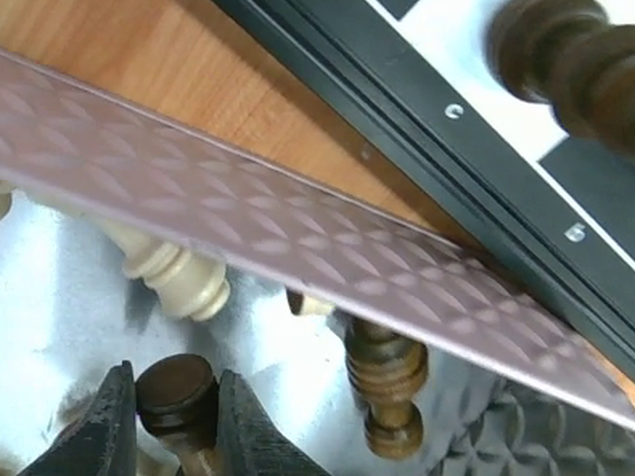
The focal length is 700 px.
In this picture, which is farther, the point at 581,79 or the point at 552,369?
the point at 552,369

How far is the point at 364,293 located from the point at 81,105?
0.059m

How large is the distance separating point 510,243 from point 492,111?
26 millimetres

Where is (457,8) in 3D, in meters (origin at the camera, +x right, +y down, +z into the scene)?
(0.021, -0.035, 0.117)

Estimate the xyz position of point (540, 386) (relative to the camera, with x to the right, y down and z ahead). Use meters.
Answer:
(0.035, 0.024, 0.116)

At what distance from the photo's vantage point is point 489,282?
0.479ft

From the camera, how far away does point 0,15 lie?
12.3cm

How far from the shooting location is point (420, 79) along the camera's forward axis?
0.397ft

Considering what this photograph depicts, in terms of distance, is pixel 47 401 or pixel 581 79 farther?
pixel 47 401

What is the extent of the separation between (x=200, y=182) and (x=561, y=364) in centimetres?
6.8

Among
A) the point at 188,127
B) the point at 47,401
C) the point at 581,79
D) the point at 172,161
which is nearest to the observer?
the point at 581,79

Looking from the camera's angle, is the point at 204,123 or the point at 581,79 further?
the point at 204,123

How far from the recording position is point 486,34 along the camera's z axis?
120 millimetres

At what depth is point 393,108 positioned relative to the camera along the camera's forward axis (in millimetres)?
121

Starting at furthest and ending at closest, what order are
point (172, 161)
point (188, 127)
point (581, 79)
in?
point (188, 127)
point (172, 161)
point (581, 79)

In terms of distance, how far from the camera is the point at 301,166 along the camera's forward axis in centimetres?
14.7

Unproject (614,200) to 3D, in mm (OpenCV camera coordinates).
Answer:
(52, -6, 137)

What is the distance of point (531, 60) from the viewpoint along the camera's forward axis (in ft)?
0.360

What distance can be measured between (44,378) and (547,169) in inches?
4.60

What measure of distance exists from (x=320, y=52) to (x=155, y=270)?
0.050 metres

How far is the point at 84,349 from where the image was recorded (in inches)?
6.12

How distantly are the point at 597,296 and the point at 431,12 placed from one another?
0.066 meters

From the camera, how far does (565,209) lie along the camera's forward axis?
5.38 inches
